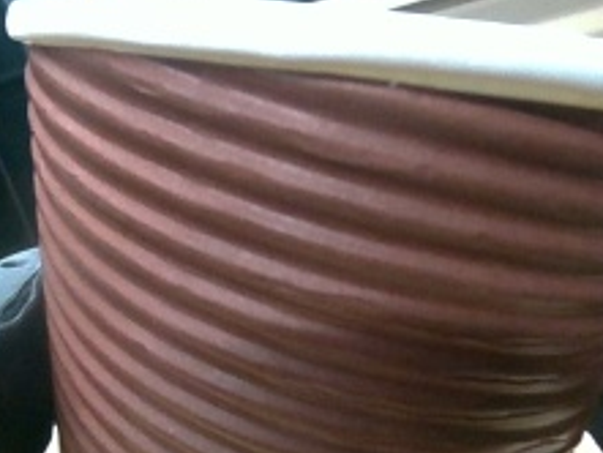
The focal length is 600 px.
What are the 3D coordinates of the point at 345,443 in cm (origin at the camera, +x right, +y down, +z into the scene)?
(0.4, 2.0, 5.5)

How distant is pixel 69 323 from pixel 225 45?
0.117ft

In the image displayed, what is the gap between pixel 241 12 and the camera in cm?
4.6

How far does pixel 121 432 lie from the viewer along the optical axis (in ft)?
0.201

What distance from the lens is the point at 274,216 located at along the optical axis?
5.0 cm

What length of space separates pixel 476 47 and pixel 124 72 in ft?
0.094

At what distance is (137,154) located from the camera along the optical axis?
5.1cm

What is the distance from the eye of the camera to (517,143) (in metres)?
0.049

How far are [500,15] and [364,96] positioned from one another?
155.8cm

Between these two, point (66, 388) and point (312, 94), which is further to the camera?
point (66, 388)

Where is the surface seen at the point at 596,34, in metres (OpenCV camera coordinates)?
(0.697, -0.456, 1.462)

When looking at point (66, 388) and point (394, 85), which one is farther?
point (66, 388)

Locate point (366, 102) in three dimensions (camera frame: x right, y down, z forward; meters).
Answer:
(0.005, -0.009, 0.046)

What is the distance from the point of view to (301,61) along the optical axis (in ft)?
0.150

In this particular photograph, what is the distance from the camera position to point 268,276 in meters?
0.051

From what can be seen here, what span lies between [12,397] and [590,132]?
0.070 metres

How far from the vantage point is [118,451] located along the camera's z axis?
62mm

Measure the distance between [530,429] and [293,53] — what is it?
4.4 cm

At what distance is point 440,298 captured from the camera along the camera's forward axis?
51 mm
